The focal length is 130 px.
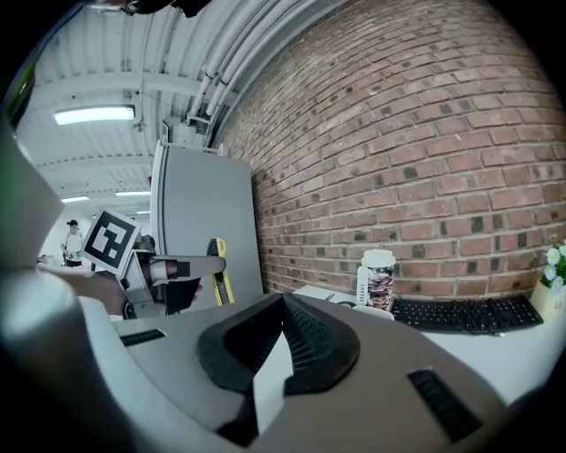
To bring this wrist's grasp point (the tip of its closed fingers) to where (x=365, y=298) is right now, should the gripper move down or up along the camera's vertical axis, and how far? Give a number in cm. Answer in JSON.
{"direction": "down", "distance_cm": 12.7}

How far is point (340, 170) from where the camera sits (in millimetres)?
455

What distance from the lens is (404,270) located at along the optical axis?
0.317 metres

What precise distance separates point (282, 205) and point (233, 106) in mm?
1543

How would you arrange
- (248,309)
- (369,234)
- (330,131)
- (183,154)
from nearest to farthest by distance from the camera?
1. (248,309)
2. (369,234)
3. (330,131)
4. (183,154)

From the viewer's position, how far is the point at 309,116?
52.1 centimetres

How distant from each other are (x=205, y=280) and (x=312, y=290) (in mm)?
499

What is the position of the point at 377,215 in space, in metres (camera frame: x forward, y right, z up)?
(0.377, 0.299, 0.039)

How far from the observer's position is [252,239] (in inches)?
30.57

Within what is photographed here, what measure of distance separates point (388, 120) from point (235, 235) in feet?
2.711

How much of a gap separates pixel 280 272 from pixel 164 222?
64.0 centimetres

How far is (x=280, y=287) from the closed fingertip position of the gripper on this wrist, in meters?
0.722

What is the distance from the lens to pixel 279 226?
28.65 inches

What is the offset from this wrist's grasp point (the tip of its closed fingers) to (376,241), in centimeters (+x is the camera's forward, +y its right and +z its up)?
(27.7, 30.8, 0.6)

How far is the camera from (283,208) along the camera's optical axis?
698mm

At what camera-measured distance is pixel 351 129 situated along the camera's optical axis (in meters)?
0.398

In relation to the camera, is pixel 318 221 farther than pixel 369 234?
Yes

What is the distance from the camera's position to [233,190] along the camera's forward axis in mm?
715

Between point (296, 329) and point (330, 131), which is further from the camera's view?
point (330, 131)

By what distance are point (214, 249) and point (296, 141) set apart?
630 mm

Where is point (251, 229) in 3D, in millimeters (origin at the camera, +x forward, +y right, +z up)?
(778, -189, -12)

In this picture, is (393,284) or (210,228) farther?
(210,228)

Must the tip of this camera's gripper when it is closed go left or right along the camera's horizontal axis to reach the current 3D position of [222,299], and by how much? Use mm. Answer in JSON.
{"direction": "left", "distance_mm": 94}

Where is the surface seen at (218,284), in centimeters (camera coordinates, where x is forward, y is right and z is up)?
(19.6, -10.5, -9.3)

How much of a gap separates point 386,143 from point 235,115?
1.498 metres

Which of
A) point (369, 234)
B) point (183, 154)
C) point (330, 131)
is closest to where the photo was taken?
point (369, 234)

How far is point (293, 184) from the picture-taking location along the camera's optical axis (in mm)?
634
